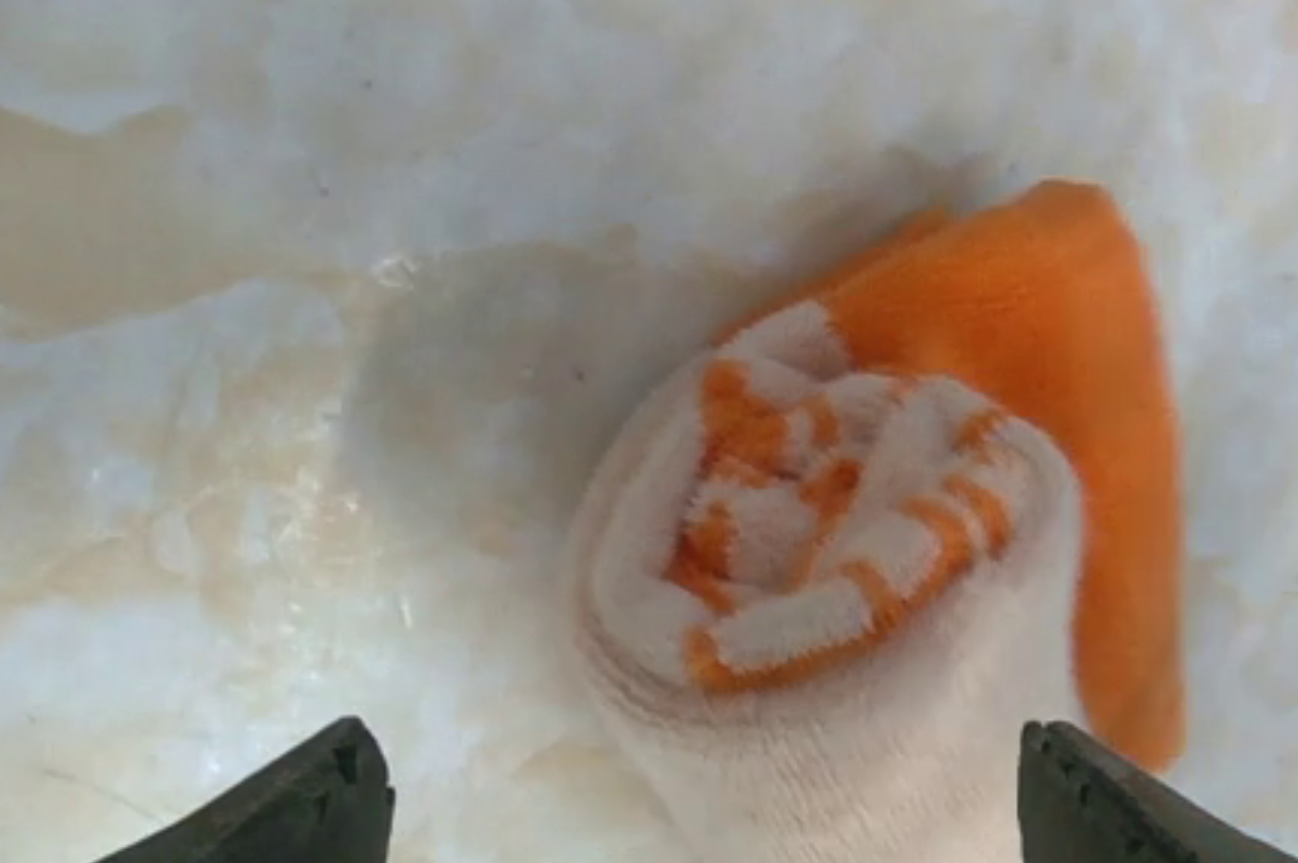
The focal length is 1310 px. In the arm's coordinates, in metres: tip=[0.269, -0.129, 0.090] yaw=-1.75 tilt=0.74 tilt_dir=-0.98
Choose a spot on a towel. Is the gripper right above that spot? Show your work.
Towel: at (879, 508)
Going straight down, the gripper lands at: (430, 553)
Offset right in the picture ≈ 0.044 m
Offset up in the picture ≈ 0.017 m
Picture right, in the arm's axes = (cos(yaw), sin(yaw)) = (cos(-1.75), sin(-1.75)) = (-0.178, -0.984)
Picture up, in the arm's axes = (-sin(yaw), cos(yaw)) = (0.984, -0.178)
Move = offset right × picture right + offset up × picture up = 0.044 × (-0.178, -0.984) + 0.017 × (0.984, -0.178) = (0.009, -0.046) m
Goal = tip + move = (0.269, -0.129) + (0.009, -0.046) = (0.278, -0.175) m
Length of the move = √(0.009² + (-0.046)²) = 0.047 m
Lined up (within 0.02 m)? 0.047 ≥ 0.02, so no
